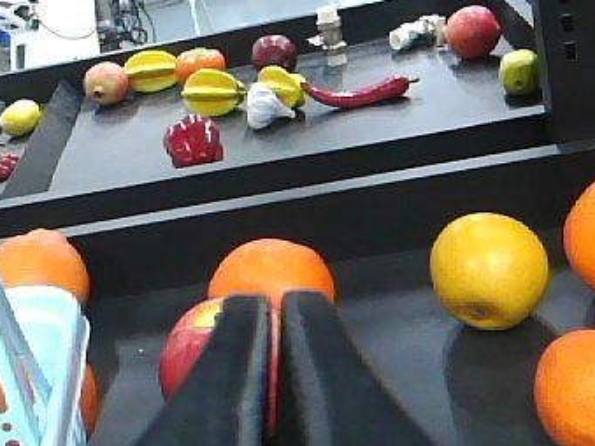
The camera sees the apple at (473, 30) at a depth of 4.2 feet.
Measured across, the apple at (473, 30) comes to 0.3 feet.
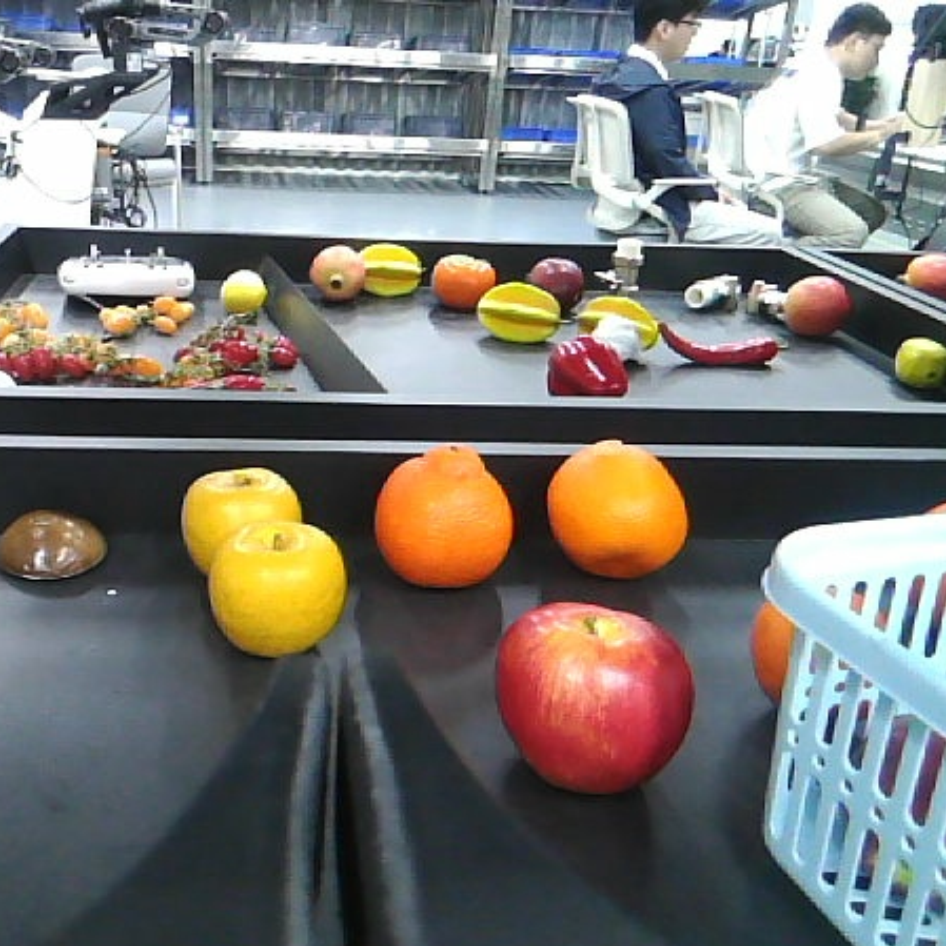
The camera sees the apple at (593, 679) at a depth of 1.6 feet.
